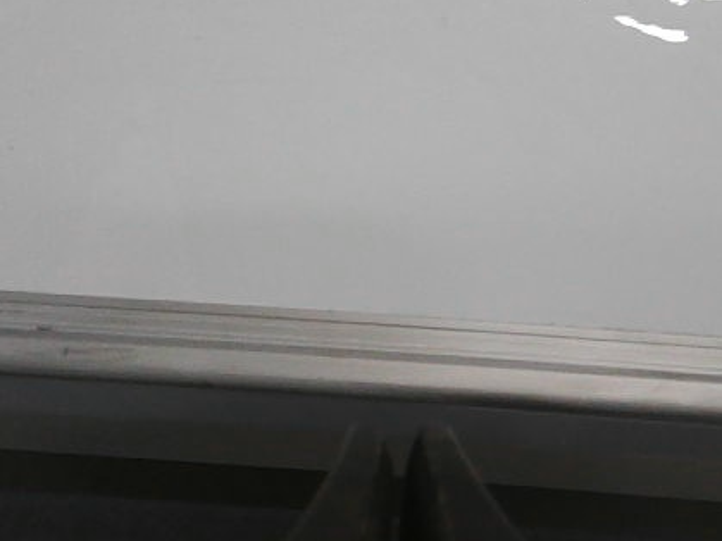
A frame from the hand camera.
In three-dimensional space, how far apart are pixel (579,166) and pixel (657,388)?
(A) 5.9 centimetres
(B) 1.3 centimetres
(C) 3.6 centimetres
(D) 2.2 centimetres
A
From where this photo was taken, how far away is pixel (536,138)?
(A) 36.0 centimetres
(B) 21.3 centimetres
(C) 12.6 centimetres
B
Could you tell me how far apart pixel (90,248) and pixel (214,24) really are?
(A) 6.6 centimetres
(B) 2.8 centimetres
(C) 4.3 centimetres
A
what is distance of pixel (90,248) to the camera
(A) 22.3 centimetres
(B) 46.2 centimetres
A
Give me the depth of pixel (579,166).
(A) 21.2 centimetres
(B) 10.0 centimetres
A
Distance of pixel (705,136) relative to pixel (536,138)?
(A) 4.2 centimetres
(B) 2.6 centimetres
A
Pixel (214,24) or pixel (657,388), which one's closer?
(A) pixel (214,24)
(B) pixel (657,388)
B
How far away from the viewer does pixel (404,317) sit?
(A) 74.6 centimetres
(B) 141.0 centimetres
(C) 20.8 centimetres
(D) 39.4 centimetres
C
